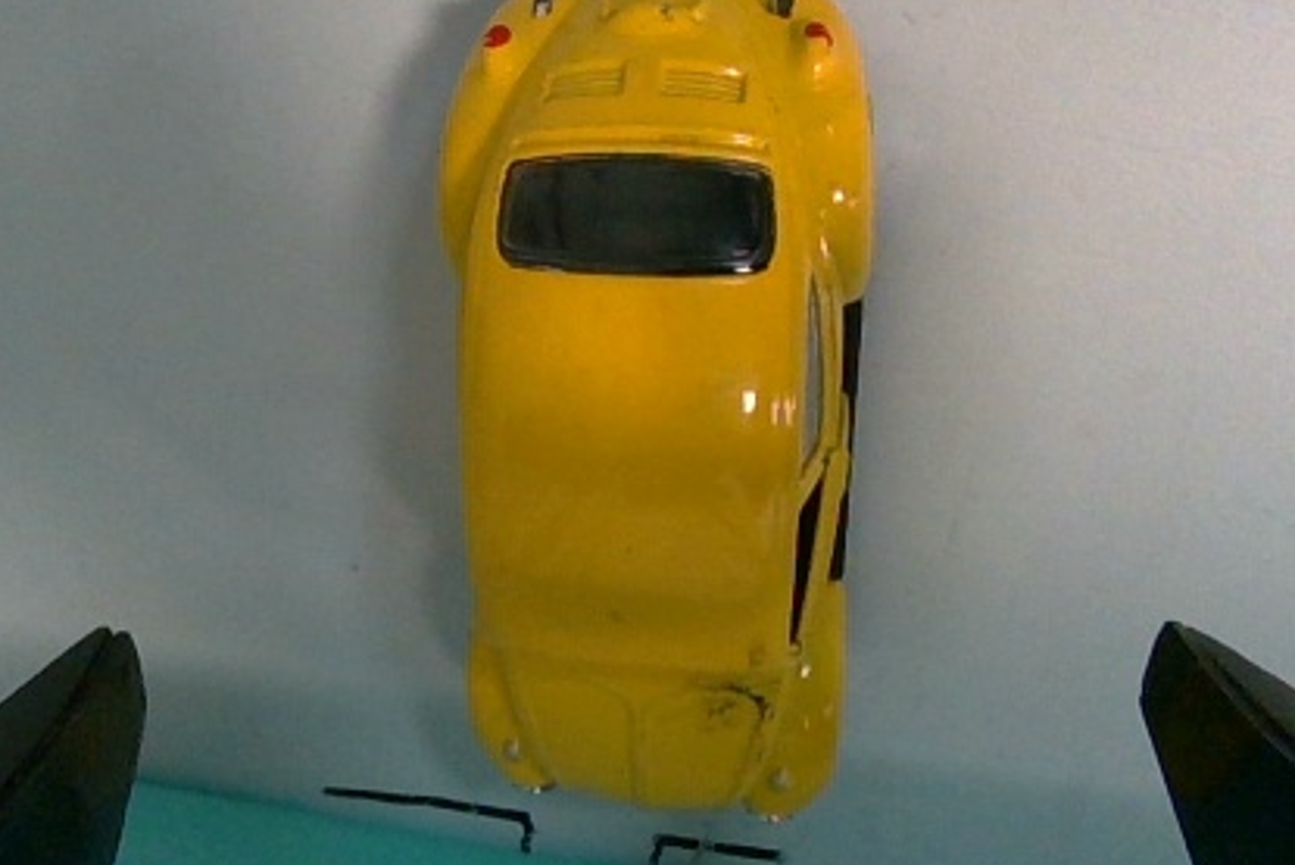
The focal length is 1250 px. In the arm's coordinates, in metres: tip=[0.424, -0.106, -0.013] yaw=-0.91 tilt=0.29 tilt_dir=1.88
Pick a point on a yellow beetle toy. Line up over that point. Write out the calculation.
Yellow beetle toy: pixel (666, 395)
Where the gripper would land: (652, 539)
Offset right in the picture: about 0.000 m
Offset up in the picture: about 0.015 m
Picture right, in the arm's axes = (cos(yaw), sin(yaw)) = (cos(-0.91), sin(-0.91)) = (0.614, -0.790)
Picture up, in the arm's axes = (-sin(yaw), cos(yaw)) = (0.790, 0.614)
Move = offset right * picture right + offset up * picture up = 0.000 * (0.614, -0.790) + 0.015 * (0.790, 0.614) = (0.012, 0.009) m
Target = tip + move = (0.424, -0.106) + (0.012, 0.009) = (0.436, -0.097) m
Length of the move = sqrt(0.012^2 + 0.009^2) = 0.015 m
Lined up before the move (within 0.02 m)? 0.015 < 0.02, so yes
